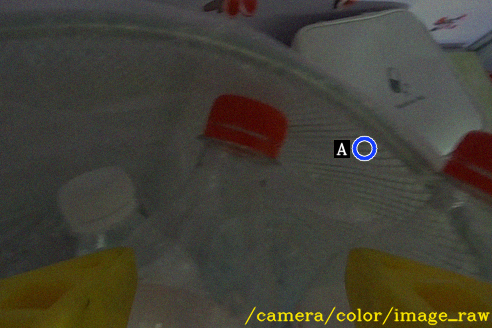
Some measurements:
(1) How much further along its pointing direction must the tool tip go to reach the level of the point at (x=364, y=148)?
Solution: 3.6 centimeters
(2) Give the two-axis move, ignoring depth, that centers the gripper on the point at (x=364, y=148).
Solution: right by 4.5 centimeters, up by 1.0 centimeters
